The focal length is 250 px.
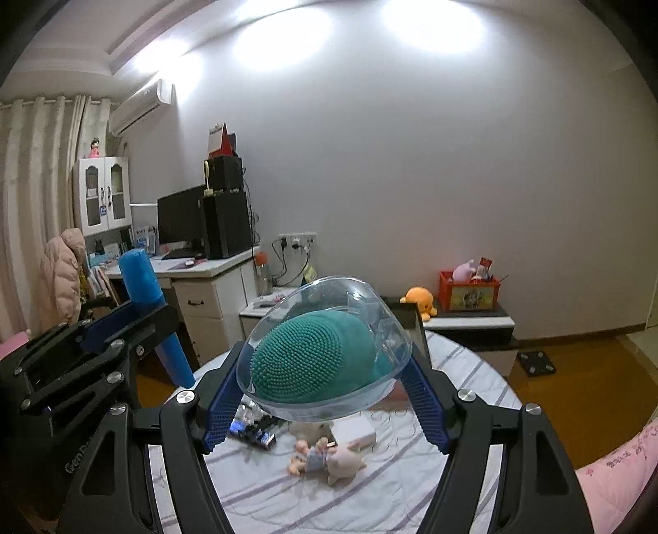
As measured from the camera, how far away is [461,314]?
115.2cm

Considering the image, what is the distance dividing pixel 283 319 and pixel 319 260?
4.703ft

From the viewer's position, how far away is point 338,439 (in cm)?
25.4

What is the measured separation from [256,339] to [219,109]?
6.183 feet

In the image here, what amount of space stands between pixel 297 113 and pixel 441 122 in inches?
33.11

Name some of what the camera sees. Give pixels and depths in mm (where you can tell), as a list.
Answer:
- pig doll (329, 455): 218 mm
- bedsheet (390, 493): 188 mm
- highlighter (150, 305): 118 mm
- clear plastic case (321, 352)
- low cabinet (469, 324): 1055 mm

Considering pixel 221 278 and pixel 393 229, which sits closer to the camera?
pixel 221 278

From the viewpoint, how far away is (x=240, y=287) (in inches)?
52.83

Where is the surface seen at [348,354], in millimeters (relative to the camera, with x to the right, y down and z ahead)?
(8, 25, 85)

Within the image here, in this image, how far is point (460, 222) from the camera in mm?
1256

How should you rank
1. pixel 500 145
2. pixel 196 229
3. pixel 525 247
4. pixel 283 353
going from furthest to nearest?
pixel 196 229 → pixel 525 247 → pixel 500 145 → pixel 283 353

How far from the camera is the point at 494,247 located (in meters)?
1.24

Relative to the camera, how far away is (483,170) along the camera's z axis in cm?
112.3

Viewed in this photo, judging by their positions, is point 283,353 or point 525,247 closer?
point 283,353

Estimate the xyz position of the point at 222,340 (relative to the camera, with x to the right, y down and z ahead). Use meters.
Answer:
(-0.531, 0.311, 1.226)

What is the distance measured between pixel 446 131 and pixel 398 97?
331 millimetres

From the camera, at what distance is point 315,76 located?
3.815 ft

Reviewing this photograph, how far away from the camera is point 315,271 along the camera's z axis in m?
1.50
